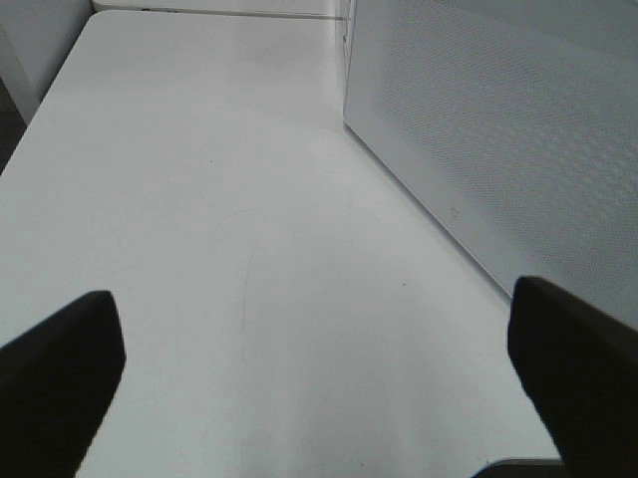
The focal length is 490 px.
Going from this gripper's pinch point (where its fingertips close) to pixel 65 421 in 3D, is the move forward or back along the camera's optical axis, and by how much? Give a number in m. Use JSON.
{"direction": "back", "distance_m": 0.026}

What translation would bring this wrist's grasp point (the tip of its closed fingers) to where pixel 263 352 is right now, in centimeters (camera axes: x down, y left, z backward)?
(7.2, 4.1, -25.6)

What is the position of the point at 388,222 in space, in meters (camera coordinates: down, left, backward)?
(0.005, -0.068, -0.466)

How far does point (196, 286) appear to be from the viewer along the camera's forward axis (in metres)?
0.412

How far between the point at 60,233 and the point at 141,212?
6.9 centimetres

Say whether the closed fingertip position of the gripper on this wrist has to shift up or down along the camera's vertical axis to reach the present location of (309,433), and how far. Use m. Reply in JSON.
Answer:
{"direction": "down", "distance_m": 0.117}

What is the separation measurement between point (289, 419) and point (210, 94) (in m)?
0.386

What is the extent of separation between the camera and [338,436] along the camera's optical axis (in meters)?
0.340

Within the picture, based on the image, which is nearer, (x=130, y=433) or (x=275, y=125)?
(x=130, y=433)

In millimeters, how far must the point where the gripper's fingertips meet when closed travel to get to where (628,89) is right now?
243

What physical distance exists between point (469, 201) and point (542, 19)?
15.9 cm

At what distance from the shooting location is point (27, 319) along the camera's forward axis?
386 millimetres

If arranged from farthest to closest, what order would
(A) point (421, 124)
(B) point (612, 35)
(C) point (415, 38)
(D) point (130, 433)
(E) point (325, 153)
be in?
1. (E) point (325, 153)
2. (A) point (421, 124)
3. (C) point (415, 38)
4. (D) point (130, 433)
5. (B) point (612, 35)

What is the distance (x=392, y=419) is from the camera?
0.349 meters

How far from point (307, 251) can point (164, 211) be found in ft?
0.460

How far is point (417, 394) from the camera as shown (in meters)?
0.361

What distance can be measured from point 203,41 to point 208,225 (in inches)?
12.40

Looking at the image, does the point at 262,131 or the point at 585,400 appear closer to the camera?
the point at 585,400

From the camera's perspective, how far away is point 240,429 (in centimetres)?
34.0

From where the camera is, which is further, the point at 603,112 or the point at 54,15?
the point at 54,15

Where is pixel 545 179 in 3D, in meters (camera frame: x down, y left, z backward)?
(-0.025, -0.154, -0.334)

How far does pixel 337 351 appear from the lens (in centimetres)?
38.0

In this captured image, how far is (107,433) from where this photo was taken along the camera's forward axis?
1.098 ft

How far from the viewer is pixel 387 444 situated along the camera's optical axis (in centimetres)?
33.8

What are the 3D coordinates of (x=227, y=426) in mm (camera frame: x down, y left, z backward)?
(144, 61, -341)

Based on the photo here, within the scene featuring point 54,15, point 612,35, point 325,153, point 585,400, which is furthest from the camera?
point 54,15

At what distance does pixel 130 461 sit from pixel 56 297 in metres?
0.149
